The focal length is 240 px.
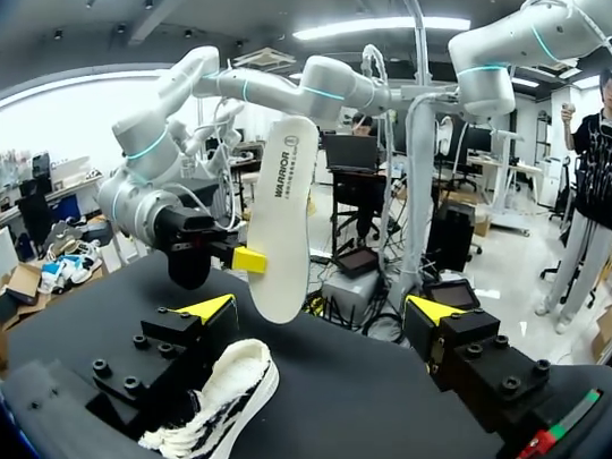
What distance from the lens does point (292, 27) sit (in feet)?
11.44

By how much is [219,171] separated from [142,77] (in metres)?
3.81

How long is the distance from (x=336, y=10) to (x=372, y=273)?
419.9 centimetres

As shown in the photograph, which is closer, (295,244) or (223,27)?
(295,244)

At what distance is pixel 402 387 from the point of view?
251mm

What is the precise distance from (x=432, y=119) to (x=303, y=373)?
2.940 ft

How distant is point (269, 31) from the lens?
142.24 inches

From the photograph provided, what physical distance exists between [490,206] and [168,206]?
380.6 centimetres

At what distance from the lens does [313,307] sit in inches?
55.60

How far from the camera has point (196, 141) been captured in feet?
4.26

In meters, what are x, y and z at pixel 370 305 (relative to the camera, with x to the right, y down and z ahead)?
(0.334, 0.407, 1.196)

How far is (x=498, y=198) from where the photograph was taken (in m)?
2.58

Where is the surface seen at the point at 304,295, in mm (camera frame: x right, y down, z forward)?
(-3, 75, 265)

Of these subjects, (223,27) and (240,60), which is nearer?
(223,27)

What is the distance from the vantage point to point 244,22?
3111mm

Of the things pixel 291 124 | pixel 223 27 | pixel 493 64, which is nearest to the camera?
pixel 291 124

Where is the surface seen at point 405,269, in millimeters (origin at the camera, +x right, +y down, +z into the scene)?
(474, 197, 1076)

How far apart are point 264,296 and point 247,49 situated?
585.5 centimetres

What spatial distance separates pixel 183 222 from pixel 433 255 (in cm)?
140.3

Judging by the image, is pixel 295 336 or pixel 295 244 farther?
pixel 295 336

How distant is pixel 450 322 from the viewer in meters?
0.07

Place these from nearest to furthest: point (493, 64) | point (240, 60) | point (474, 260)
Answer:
point (493, 64)
point (474, 260)
point (240, 60)

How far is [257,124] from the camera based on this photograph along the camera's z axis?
5910mm
